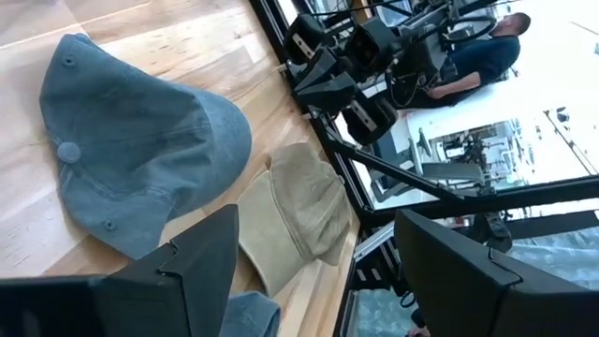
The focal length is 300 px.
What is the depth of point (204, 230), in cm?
8.1
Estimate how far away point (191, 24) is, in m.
0.422
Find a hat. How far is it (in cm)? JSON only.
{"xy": [151, 137], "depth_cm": 29.4}
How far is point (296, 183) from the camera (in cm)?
44.5
